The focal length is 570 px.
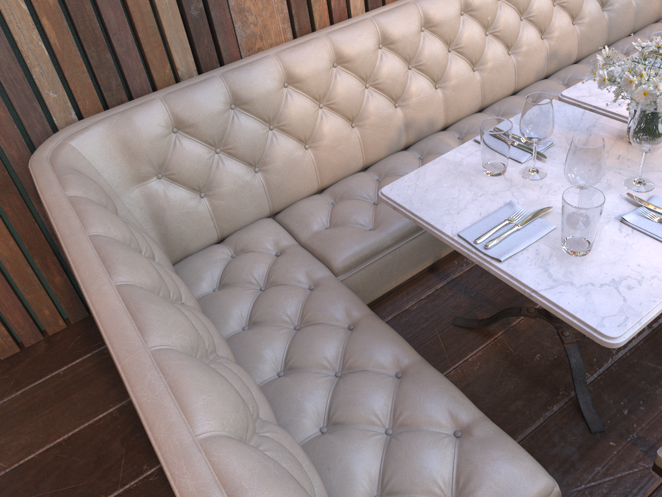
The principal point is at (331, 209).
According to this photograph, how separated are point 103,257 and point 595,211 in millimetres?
1140

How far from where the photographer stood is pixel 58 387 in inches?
85.4

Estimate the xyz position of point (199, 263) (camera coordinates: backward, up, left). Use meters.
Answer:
(-2.14, -0.20, 0.49)

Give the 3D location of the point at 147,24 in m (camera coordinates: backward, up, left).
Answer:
(-2.07, 0.67, 0.66)

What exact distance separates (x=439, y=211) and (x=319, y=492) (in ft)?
2.56

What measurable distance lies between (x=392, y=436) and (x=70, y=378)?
1356mm

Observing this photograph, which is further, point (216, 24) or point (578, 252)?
point (216, 24)

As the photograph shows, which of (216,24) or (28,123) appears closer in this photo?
(28,123)

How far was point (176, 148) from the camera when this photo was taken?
2.09 meters

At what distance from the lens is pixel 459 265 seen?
238 cm

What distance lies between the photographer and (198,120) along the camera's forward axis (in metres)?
2.10

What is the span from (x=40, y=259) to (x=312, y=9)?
149 cm

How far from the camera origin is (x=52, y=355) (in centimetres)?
231

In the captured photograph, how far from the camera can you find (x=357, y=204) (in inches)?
89.9

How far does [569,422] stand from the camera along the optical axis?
1.76 m

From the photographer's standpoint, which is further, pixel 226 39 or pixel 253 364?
pixel 226 39

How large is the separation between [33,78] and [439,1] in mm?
1681

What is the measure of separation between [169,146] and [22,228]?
0.64 m

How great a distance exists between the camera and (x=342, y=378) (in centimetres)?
166

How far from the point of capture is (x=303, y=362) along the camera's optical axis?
1.71 m

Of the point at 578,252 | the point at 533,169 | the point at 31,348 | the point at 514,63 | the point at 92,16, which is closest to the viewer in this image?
the point at 578,252

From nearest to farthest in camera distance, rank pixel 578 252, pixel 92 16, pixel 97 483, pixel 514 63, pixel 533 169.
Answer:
pixel 578 252, pixel 533 169, pixel 97 483, pixel 92 16, pixel 514 63

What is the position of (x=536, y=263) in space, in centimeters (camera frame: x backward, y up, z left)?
(-139, -13, -50)
